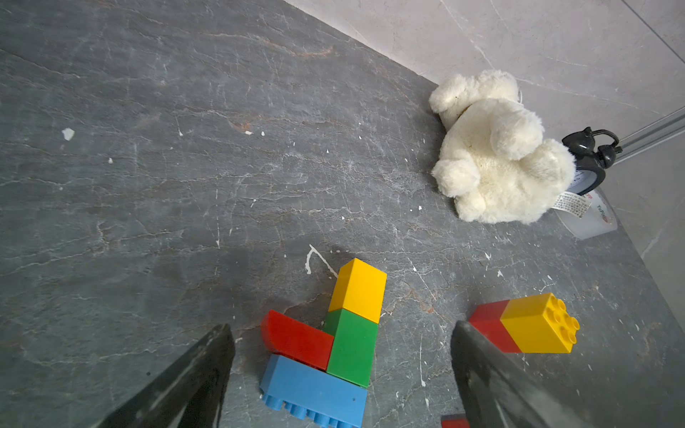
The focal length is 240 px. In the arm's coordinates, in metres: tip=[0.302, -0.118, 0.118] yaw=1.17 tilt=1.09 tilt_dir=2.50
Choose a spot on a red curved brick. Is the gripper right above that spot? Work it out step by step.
Red curved brick: at (296, 339)
Spot straight below the gripper: (294, 350)
Gap right in the picture ≈ 0.000 m
Gap up in the picture ≈ 0.007 m
Picture right, in the arm's axes = (cos(yaw), sin(yaw)) = (cos(1.17), sin(1.17)) = (0.390, 0.921)
Picture up, in the arm's axes = (-sin(yaw), cos(yaw)) = (-0.921, 0.390)
Move = gap right × picture right + gap up × picture up = 0.000 × (0.390, 0.921) + 0.007 × (-0.921, 0.390) = (-0.006, 0.003) m
New position = tip + move = (0.302, -0.118) + (-0.006, 0.003) = (0.296, -0.115) m
Distance to move = √((-0.006)² + 0.003²) = 0.007 m
Lined up (within 0.02 m)? 0.007 < 0.02, so yes
